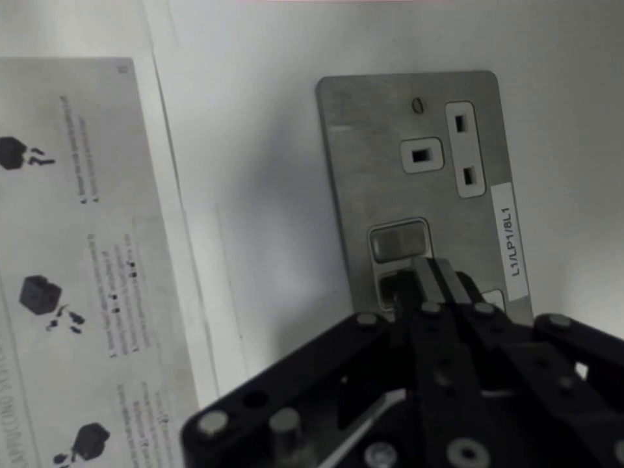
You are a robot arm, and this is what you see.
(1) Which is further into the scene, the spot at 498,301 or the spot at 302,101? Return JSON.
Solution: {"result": "spot at 498,301"}
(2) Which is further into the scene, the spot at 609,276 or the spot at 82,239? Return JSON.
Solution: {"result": "spot at 609,276"}
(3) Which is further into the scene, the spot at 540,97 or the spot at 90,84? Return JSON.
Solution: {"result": "spot at 540,97"}
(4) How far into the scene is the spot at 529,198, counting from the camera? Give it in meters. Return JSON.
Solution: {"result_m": 0.196}
